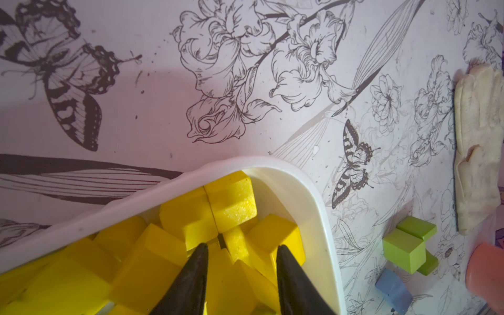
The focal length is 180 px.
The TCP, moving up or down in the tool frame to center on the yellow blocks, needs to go 0.011 m up.
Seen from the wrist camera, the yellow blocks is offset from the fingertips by 0.008 m left.
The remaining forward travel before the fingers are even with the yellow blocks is 0.027 m.
